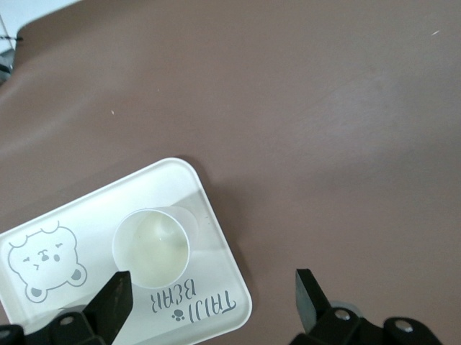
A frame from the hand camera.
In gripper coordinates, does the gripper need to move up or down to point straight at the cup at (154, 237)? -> In the gripper frame, pointing straight at the cup at (154, 237) requires the gripper to move down.
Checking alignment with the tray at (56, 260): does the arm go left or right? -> Hmm, left.
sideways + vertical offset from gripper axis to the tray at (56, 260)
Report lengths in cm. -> Move 21.8 centimetres to the left and 7.7 centimetres down.
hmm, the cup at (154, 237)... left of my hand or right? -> Left, I think.
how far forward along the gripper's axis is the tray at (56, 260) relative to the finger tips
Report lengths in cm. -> Something like 19.4 centimetres.
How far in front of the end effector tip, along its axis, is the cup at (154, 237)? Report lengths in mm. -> Approximately 179 millimetres.
